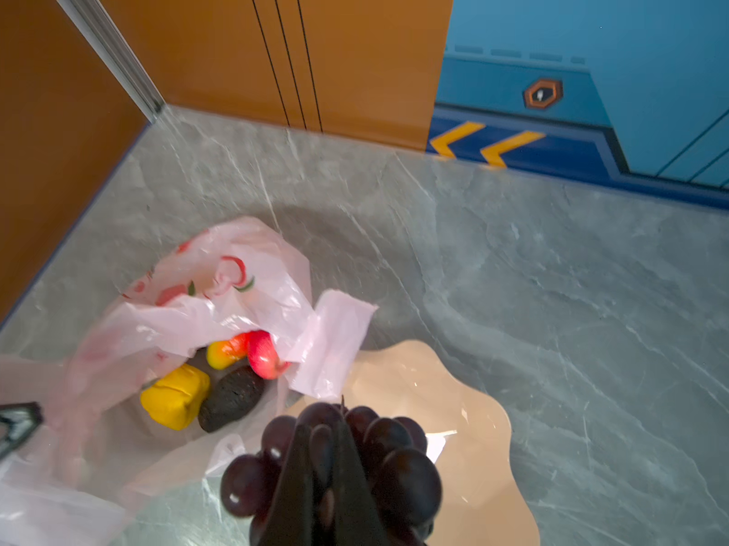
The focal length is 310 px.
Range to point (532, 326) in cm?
About 42.4 cm
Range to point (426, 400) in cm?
About 36.8 cm
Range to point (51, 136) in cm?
About 48.3 cm
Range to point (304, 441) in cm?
About 8.4 cm
